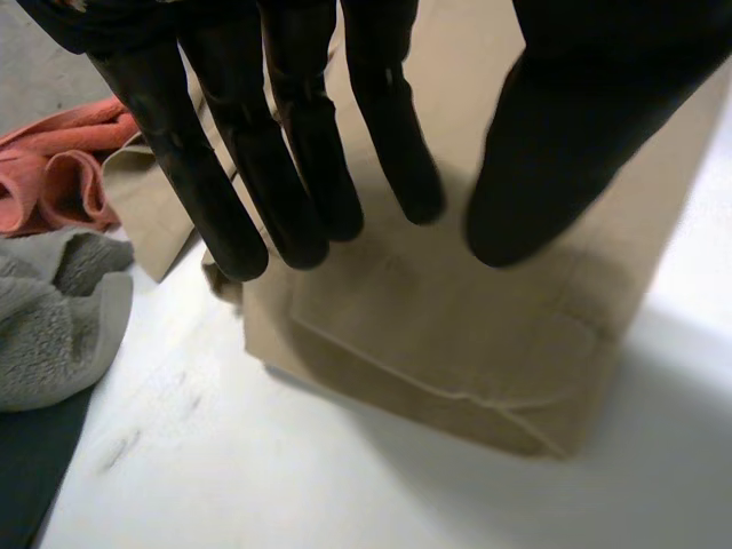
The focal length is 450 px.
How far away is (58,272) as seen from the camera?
0.33 metres

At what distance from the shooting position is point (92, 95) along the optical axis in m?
0.63

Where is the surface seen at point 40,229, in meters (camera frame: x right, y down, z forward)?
(-0.299, -0.045, 0.408)

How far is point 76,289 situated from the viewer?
334 millimetres

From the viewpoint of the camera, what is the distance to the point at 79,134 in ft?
1.40

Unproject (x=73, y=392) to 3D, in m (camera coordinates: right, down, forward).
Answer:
(-0.178, 0.070, 0.270)

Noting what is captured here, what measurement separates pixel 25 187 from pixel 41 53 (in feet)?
1.05

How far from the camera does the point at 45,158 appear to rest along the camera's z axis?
420 mm

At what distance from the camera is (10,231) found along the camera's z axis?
0.36 m

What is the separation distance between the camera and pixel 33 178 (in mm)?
397

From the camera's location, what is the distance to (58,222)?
42.3 cm

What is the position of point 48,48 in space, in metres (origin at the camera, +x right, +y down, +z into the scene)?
(-0.418, -0.302, 0.584)

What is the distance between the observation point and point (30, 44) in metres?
0.57
